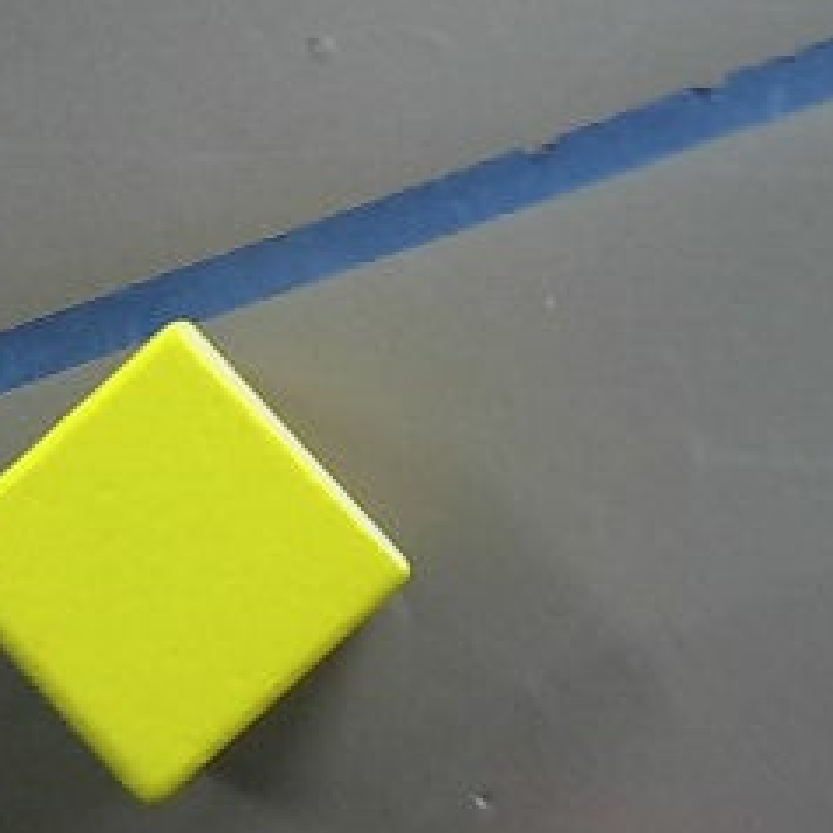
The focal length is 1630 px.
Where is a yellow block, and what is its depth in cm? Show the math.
Pixel: (162, 558)
Edges: (35, 680), (297, 442)
Size in the image = sqrt((297 - 35)**2 + (680 - 442)**2) = 354 px
True size ~ 4.9 cm
Depth = focal length * true size / size in the image = 1630 * 4.9 / 354 = 22.6 cm
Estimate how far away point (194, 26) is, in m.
0.28
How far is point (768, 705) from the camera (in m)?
0.27
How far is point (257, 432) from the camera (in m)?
0.23
